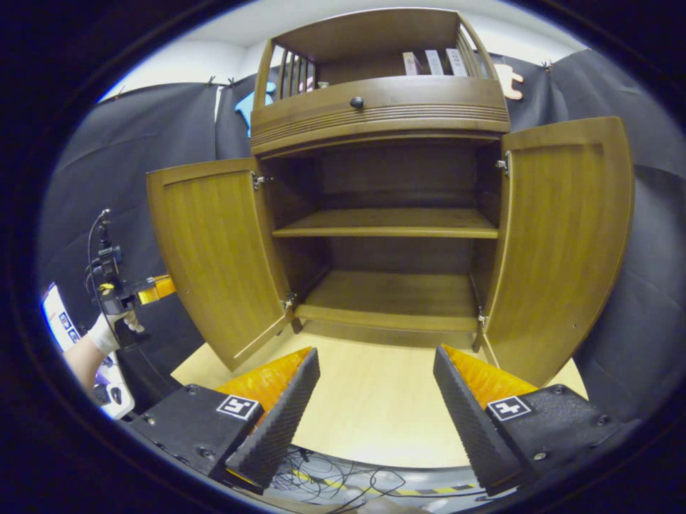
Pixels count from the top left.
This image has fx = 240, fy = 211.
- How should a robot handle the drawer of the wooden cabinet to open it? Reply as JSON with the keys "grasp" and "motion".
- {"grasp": "close the jaws gently around the round dark knob", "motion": "pull slowly straight outward from the cabinet"}
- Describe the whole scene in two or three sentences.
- A brown wooden cabinet with an open top section, a drawer and a lower compartment stands on a pale wooden surface, with dark cloth hung around it. Two gripper jaws reach in from the bottom of the view. At the left, a gloved hand holds another device with an orange tip.
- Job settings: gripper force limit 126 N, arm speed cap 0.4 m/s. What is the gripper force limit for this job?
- 126 N
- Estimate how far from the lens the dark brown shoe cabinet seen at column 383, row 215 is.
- 55.6 centimeters
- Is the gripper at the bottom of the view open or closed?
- The gripper is open.
